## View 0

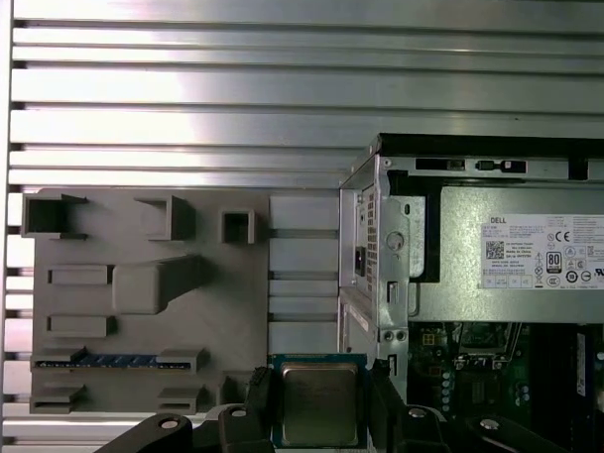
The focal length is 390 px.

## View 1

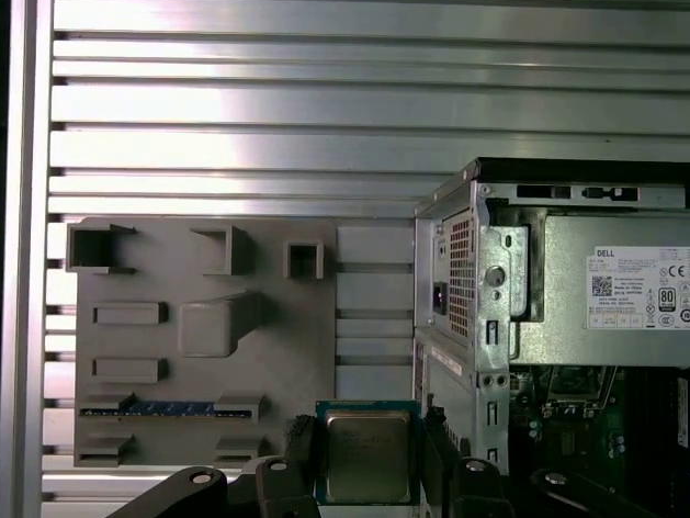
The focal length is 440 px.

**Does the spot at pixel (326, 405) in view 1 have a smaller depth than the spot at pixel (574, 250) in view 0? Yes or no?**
yes

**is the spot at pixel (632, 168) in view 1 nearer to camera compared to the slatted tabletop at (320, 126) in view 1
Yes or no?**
yes

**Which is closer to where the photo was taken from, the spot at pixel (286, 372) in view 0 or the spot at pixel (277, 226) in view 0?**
the spot at pixel (286, 372) in view 0

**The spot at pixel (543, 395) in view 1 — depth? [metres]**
roughly 0.358 m

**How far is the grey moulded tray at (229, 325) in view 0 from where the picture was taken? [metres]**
roughly 0.366 m

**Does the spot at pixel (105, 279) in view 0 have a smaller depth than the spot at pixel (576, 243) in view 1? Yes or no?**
no

